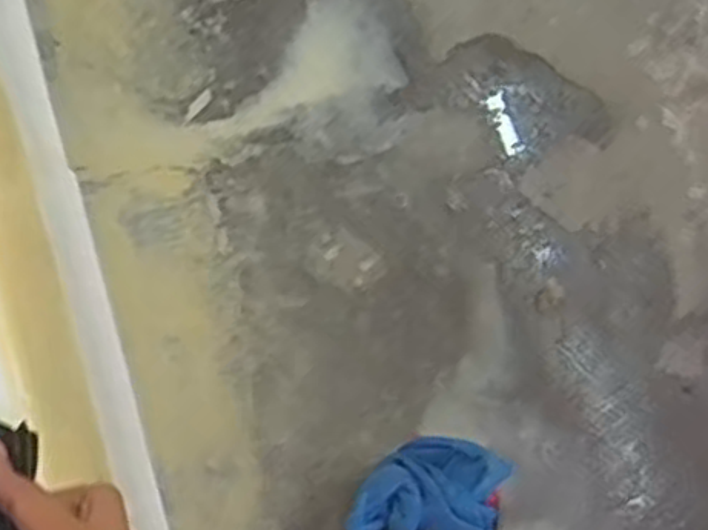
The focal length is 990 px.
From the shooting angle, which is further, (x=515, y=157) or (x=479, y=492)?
(x=515, y=157)

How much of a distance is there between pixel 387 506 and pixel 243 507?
28.8 cm

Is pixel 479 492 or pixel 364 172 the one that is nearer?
pixel 479 492

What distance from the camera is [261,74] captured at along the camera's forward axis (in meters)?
1.504

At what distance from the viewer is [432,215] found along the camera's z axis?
1453mm

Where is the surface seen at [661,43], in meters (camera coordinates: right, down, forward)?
(0.477, -0.343, 1.524)

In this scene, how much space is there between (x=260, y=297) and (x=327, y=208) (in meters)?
0.164

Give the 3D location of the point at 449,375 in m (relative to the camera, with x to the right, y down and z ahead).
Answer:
(0.129, 0.150, 1.349)

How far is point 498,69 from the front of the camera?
59.18 inches

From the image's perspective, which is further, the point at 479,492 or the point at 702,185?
the point at 702,185

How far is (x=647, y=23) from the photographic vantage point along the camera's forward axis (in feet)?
5.021

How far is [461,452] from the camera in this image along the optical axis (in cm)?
113.0

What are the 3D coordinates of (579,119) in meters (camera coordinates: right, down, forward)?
(0.339, -0.219, 1.479)

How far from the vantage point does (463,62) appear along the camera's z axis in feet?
4.927

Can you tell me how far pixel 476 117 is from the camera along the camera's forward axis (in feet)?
4.879

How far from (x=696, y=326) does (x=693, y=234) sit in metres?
0.139

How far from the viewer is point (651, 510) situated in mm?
1343

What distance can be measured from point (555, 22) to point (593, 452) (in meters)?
0.663

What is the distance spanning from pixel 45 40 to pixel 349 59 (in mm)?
475

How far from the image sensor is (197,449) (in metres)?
1.352

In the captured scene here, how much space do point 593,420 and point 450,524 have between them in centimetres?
36.8
